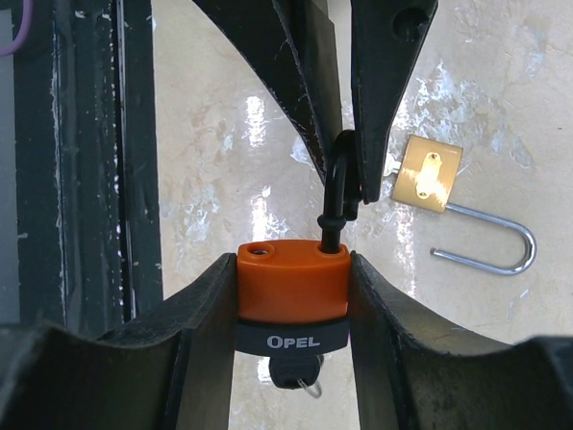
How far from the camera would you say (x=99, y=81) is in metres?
0.380

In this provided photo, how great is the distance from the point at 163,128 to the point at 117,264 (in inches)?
5.50

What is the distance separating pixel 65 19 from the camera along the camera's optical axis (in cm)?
38.6

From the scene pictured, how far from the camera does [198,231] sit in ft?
1.186

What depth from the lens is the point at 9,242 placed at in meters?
0.391

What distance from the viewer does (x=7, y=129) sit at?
0.394 metres

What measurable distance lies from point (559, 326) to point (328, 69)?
30.7cm

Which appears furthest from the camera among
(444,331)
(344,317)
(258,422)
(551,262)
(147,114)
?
(147,114)

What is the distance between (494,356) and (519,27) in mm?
367

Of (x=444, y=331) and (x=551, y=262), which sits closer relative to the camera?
(x=444, y=331)

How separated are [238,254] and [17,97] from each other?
38.6cm

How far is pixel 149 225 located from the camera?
373 mm

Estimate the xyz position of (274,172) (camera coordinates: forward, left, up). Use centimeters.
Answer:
(34.9, 1.1, 3.9)

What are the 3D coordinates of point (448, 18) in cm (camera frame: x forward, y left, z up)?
(32.3, -14.1, 17.1)

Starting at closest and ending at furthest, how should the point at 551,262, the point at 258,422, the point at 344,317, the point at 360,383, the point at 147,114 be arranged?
1. the point at 360,383
2. the point at 344,317
3. the point at 551,262
4. the point at 258,422
5. the point at 147,114

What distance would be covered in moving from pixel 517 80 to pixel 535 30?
0.044m

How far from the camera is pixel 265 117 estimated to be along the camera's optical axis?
0.351m

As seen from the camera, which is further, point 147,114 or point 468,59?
point 147,114

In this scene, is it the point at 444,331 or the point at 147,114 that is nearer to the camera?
the point at 444,331

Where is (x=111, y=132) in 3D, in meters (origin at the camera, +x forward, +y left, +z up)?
(0.377, 0.173, 0.082)

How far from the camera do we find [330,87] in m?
0.132

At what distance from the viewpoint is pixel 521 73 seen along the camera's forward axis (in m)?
0.311

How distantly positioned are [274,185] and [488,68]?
21.1 cm
